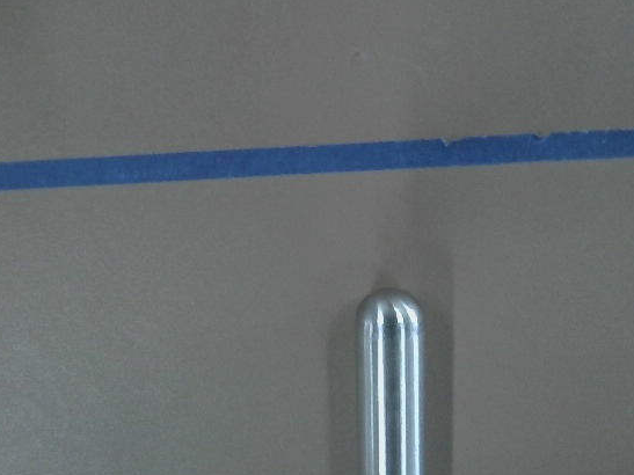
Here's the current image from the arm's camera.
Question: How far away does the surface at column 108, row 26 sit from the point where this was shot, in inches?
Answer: Roughly 7.1 inches.

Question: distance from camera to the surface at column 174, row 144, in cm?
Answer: I'd estimate 18.8 centimetres.

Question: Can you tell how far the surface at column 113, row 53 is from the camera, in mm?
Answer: The camera is 182 millimetres from the surface at column 113, row 53.

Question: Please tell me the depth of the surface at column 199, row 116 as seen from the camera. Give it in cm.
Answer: 18.6 centimetres from the camera.

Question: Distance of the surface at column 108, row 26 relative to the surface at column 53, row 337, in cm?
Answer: About 11.6 centimetres apart.

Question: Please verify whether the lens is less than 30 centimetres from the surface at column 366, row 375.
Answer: yes

